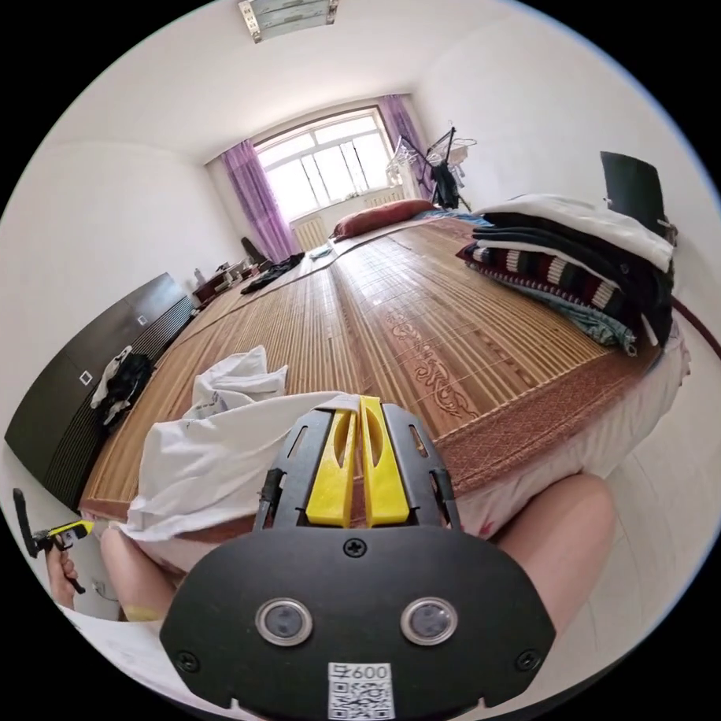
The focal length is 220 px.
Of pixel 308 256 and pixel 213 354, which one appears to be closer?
pixel 213 354

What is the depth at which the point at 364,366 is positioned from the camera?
1.389 ft

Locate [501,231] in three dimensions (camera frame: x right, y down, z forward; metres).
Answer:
(0.306, -0.285, 0.383)

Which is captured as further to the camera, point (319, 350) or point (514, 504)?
point (319, 350)

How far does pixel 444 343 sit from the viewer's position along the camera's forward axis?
35.3 cm

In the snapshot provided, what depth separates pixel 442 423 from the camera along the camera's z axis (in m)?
0.257

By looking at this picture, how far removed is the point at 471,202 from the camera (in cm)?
302.2

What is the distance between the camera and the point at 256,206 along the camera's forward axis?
3.544m

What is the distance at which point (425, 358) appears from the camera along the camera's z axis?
0.349 m

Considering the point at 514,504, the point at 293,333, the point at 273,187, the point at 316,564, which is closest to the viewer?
the point at 316,564

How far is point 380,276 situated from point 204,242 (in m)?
3.573

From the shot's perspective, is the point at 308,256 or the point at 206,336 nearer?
the point at 206,336

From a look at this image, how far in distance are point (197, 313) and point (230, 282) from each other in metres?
0.547

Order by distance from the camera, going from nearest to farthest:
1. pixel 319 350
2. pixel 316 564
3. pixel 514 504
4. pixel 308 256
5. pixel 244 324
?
pixel 316 564, pixel 514 504, pixel 319 350, pixel 244 324, pixel 308 256

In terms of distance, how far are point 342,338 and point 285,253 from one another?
177.72 inches

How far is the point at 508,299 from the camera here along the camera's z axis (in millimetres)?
398

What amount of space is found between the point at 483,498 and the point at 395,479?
21.2 centimetres

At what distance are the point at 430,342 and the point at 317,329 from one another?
359 millimetres

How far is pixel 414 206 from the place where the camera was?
1443 mm

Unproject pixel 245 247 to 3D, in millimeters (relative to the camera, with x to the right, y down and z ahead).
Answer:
(-2394, -2390, 3978)

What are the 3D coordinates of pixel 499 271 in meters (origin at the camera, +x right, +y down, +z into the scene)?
(0.321, -0.210, 0.434)

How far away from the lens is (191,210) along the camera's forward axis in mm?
2415

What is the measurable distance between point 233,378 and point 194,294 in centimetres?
255.5
